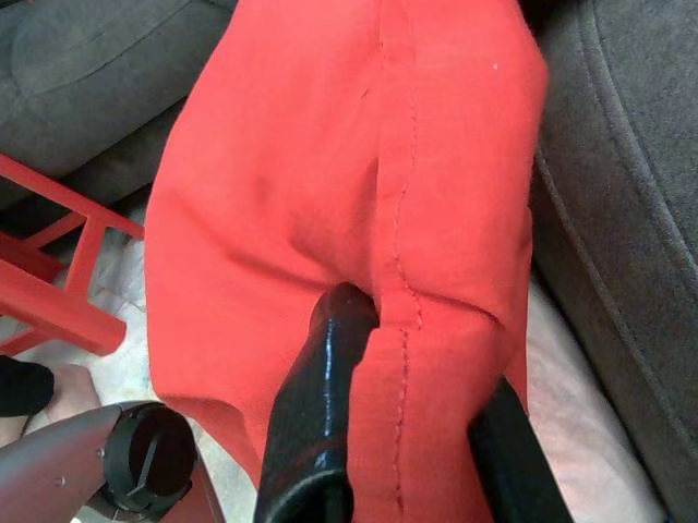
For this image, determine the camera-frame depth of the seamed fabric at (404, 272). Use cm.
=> 6.3 cm
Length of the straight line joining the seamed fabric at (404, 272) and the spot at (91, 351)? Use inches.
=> 40.5 in
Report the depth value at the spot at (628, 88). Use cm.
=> 13.2 cm
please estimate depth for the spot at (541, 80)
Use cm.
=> 7.8 cm
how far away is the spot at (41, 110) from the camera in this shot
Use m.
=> 0.828 m
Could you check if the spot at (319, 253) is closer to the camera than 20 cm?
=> yes
